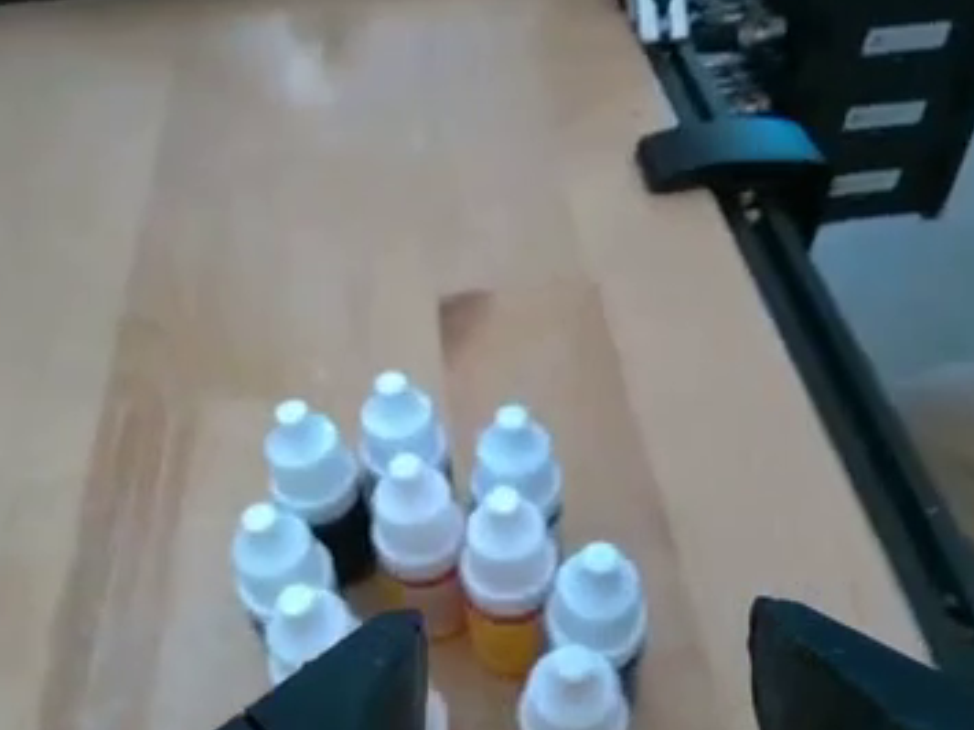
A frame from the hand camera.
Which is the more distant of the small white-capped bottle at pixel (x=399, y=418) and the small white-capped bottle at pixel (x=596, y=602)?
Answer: the small white-capped bottle at pixel (x=399, y=418)
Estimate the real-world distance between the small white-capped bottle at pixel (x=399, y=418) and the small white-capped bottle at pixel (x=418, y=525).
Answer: 2.3 centimetres
